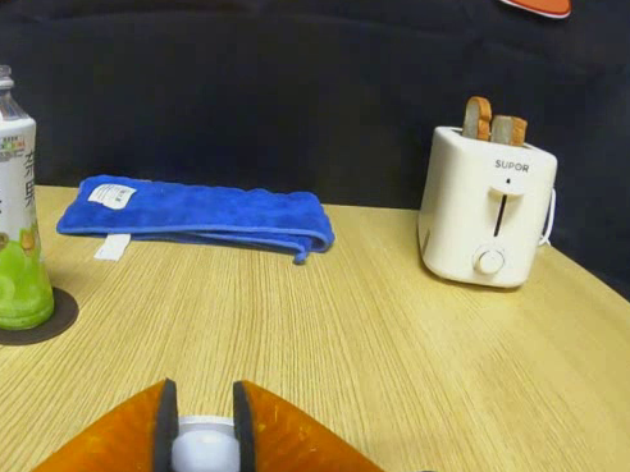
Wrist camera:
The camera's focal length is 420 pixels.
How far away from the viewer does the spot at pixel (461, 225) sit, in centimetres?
Approximately 41.3 cm.
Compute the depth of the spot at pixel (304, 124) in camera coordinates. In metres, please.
The depth is 0.581 m.
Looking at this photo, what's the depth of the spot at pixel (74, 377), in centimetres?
About 21.1 cm from the camera.
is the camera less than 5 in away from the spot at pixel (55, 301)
No.
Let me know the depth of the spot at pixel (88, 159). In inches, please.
About 22.5 in.
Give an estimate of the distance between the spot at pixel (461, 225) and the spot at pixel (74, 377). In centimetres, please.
They're about 38.0 cm apart.
